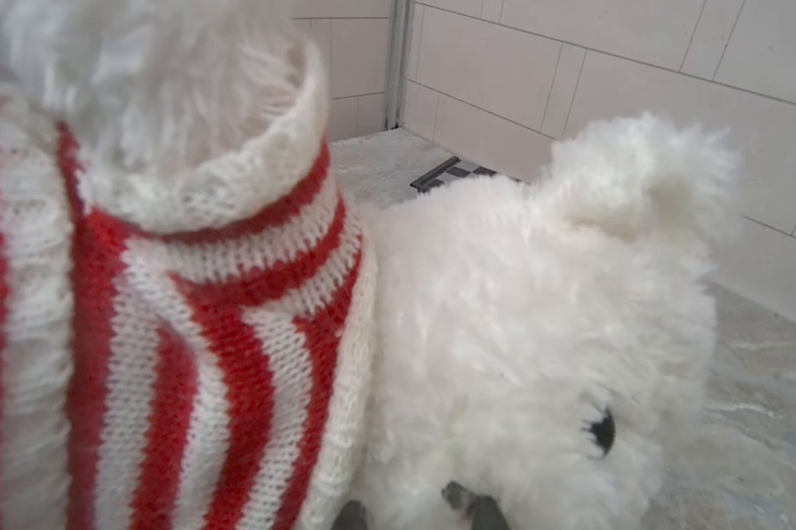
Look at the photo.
> If the robot's leftward approach in the camera view was meant to end in line with the teddy bear, which error did it make, overshot or stopped short?
Stopped short
> Which direction should a lid resting on the teddy bear be shifted in the image to cover the black eye instead, right or left?
Right
